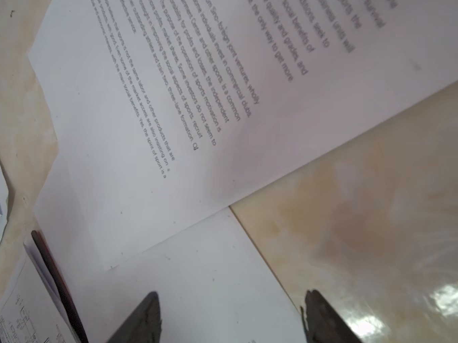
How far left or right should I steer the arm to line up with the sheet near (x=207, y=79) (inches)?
left: 0.5 in
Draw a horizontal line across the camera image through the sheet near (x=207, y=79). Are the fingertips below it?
yes
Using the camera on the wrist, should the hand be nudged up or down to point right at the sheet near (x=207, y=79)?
up
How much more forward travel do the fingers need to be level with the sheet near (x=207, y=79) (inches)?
3.1 in
